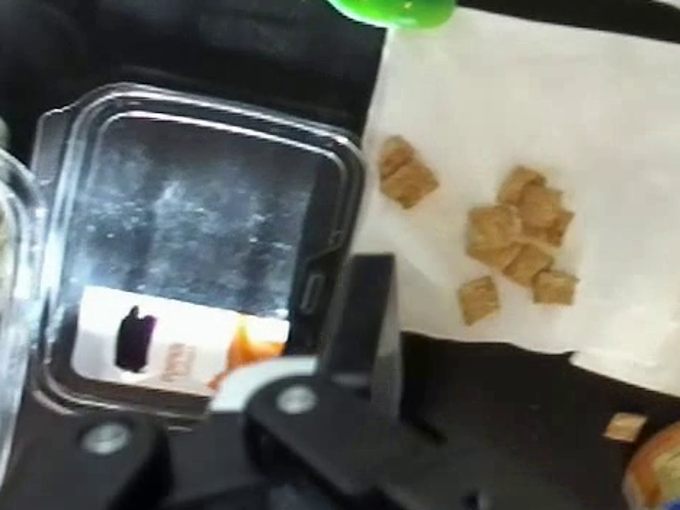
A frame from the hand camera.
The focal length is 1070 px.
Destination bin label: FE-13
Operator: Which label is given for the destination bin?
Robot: FE-13
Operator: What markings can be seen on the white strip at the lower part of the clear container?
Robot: It has a dark blotch, some faint reddish print and an orange patch.
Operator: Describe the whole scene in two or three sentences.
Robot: A black gripper reaches in from the bottom over a dark surface. On the left is a clear plastic container, and on the right several small tan square pieces sit on a white sheet. A bright green object shows at the top edge, and part of a round, orange-toned item is visible at the lower right.
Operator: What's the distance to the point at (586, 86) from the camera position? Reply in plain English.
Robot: From the viewpoint of this photo, the point at (586, 86) is 17.5 inches away.
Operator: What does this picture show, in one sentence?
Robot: It shows a robotic gripper above a dark surface with a clear plastic container and small tan squares scattered on a white sheet.
